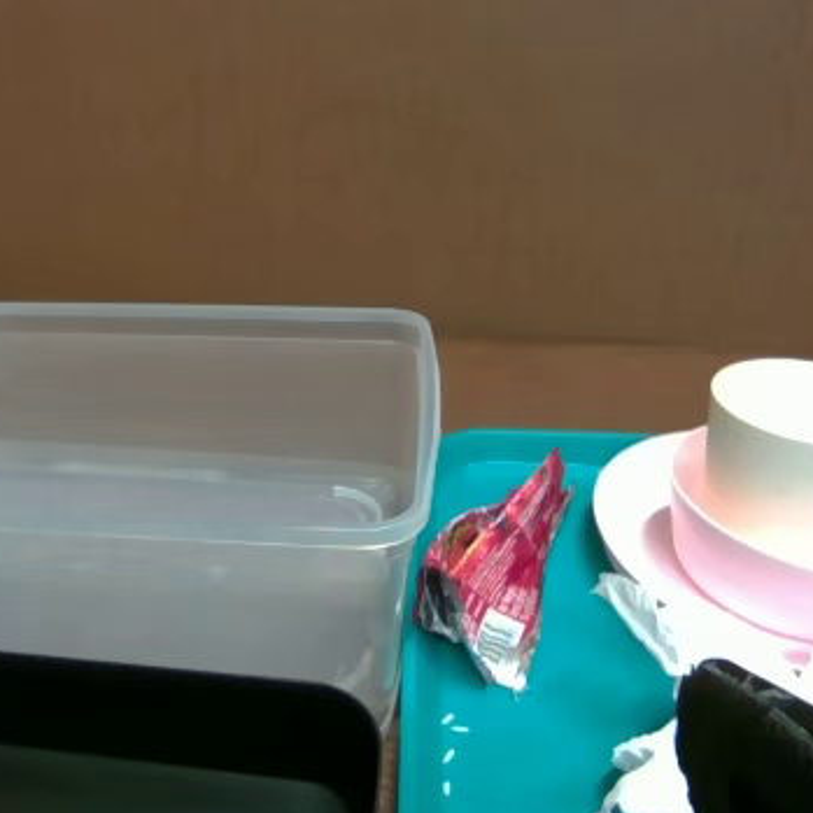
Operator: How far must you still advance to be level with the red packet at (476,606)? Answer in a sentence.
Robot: The forward offset of the red packet at (476,606) from the gripper's fingertips along the tool axis is 183 millimetres.
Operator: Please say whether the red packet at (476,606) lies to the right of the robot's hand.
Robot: yes
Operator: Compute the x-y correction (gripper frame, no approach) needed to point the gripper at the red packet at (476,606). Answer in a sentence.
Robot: In the tool frame, pointing the fingers straight at the red packet at (476,606) calls for a shift of 66 millimetres to the right and 139 millimetres down.
